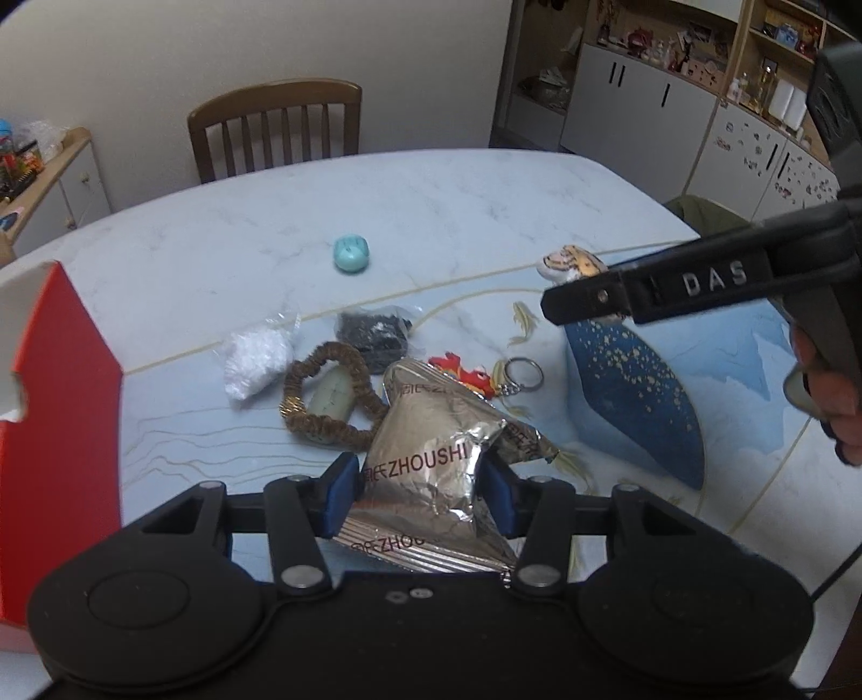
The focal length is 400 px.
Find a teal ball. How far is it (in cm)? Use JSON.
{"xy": [351, 249], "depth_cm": 32.1}
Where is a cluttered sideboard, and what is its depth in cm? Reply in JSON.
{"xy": [683, 96], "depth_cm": 137.3}
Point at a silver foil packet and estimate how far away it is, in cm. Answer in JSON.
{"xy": [420, 516], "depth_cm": 13.8}
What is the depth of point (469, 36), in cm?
92.7
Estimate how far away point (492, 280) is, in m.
0.341
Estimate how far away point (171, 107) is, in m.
0.730
